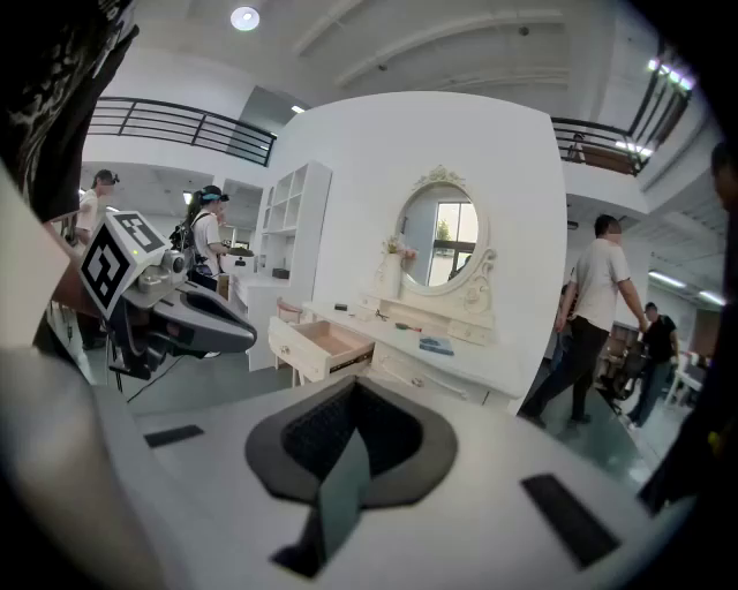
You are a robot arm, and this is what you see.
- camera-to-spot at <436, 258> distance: 0.89 meters
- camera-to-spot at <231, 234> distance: 3.05 meters
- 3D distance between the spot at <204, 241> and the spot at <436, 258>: 1.96 meters
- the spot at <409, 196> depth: 0.92 meters
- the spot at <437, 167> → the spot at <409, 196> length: 0.23 meters
